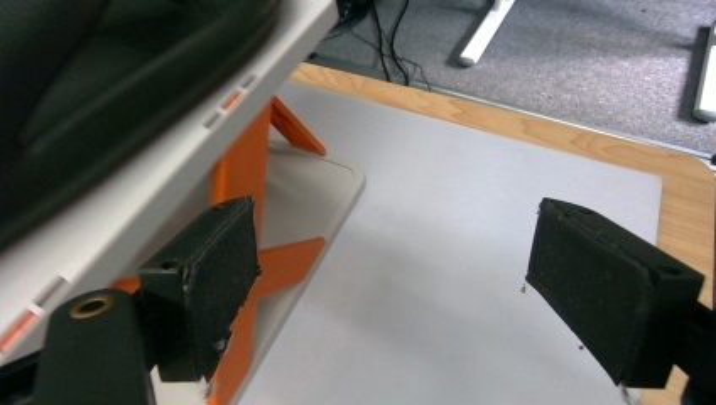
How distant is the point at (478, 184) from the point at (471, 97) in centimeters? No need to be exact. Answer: 107
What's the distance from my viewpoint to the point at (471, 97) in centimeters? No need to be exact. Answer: 129
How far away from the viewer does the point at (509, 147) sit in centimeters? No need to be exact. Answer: 34
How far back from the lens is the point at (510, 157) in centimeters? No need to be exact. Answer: 34
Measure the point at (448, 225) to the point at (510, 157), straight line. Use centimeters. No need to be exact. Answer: 9
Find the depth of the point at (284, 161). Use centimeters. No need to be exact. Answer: 35
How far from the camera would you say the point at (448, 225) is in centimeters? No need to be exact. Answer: 31
